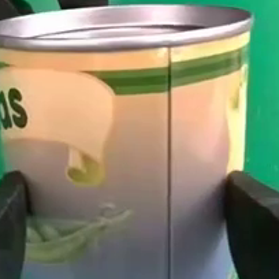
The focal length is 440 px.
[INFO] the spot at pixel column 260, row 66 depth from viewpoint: 263 millimetres
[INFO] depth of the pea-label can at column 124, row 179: 89 millimetres
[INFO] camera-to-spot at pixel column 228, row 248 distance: 109 millimetres
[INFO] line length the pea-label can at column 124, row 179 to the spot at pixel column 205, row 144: 18 millimetres
